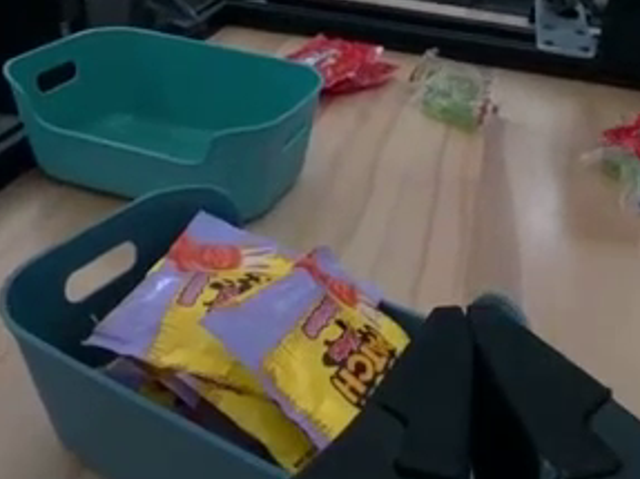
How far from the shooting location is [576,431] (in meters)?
0.066

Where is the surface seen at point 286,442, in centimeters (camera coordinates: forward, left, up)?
(20.9, 0.9, -5.8)

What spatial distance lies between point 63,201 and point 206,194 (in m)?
0.129

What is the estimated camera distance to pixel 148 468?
0.722 ft

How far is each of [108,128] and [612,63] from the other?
414 mm

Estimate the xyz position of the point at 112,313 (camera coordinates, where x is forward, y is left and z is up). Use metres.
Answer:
(0.241, 0.066, -0.024)

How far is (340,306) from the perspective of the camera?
23.9 cm

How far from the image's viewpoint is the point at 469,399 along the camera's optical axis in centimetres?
7.7

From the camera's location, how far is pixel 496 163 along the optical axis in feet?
1.507

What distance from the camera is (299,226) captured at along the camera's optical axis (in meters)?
0.382

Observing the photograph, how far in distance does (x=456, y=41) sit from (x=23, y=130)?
1.219ft

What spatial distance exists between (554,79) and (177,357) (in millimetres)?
483

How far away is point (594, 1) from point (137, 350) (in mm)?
624

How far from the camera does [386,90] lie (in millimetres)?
552

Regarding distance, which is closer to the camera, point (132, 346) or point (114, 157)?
point (132, 346)

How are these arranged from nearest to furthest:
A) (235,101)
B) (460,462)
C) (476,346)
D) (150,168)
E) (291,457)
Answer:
(460,462) < (476,346) < (291,457) < (150,168) < (235,101)

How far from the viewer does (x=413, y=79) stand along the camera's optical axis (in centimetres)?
57.4

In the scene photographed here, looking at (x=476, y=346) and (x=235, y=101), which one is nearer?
(x=476, y=346)

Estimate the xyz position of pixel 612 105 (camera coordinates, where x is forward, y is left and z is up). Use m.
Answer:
(0.560, -0.236, 0.108)

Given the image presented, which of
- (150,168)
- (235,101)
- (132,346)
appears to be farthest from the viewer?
(235,101)

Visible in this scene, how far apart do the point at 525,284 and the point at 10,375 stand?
22.9cm

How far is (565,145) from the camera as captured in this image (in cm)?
49.0

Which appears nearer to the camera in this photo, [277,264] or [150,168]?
[277,264]
